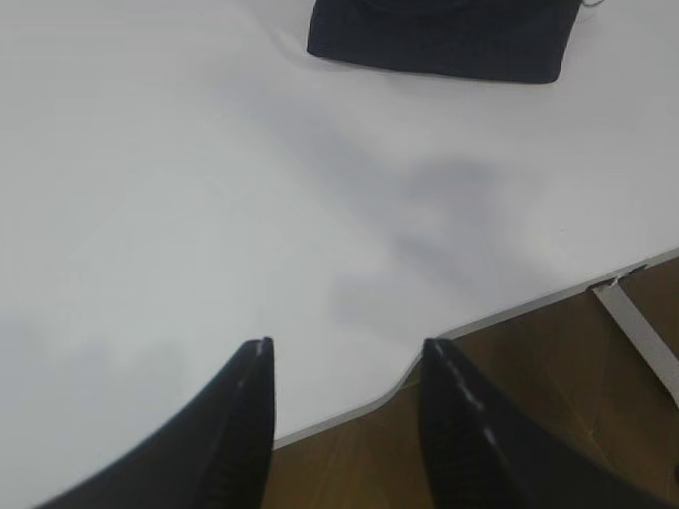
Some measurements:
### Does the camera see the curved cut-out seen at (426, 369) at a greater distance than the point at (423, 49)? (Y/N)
N

